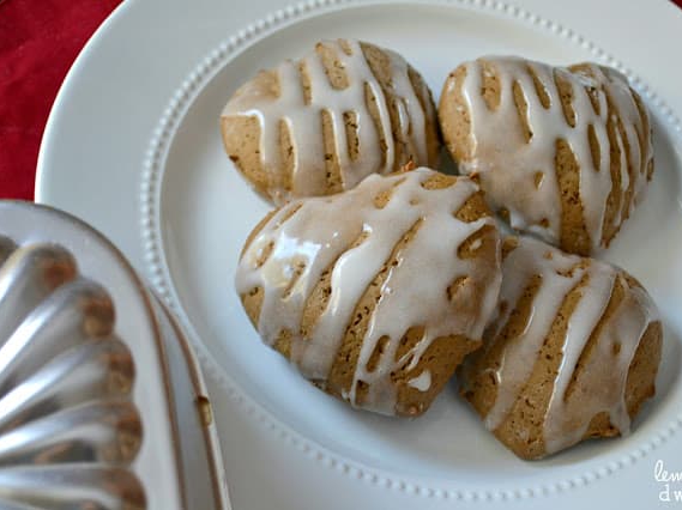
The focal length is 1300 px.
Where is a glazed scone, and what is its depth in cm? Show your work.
Pixel: (375, 286)
Endpoints: (253, 322), (498, 250)
Apparent span = √((498 − 253)² + (322 − 250)²) = 255 px
True span ≈ 7.8 cm
Depth = focal length × true span ÷ apparent span = 1300 × 7.8 ÷ 255 = 39.8 cm
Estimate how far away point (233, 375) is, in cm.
41.6
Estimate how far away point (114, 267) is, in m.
0.327
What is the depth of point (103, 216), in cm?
41.8
